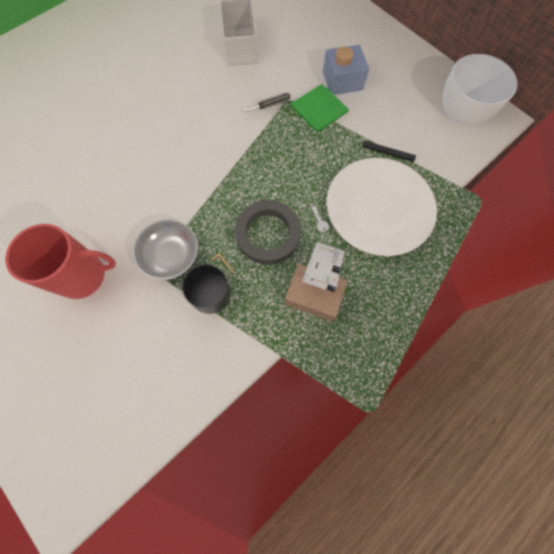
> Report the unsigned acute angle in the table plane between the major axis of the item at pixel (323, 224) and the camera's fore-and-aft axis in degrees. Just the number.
23
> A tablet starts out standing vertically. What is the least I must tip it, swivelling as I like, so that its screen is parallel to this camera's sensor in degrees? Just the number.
72
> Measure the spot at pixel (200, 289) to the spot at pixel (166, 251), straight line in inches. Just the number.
4
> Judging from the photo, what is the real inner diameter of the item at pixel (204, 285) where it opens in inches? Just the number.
3
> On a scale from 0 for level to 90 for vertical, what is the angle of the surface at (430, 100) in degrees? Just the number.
0
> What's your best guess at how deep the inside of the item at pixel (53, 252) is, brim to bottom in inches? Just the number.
4
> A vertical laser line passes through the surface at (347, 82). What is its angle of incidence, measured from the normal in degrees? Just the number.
90
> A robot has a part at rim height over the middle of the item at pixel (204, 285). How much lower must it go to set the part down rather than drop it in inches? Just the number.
2
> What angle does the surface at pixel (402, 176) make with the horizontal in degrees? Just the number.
17
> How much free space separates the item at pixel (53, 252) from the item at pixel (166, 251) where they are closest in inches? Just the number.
1
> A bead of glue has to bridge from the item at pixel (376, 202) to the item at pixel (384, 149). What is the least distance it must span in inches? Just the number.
1
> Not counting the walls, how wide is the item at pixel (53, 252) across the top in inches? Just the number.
3
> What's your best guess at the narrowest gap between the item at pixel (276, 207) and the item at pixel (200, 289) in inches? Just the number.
2
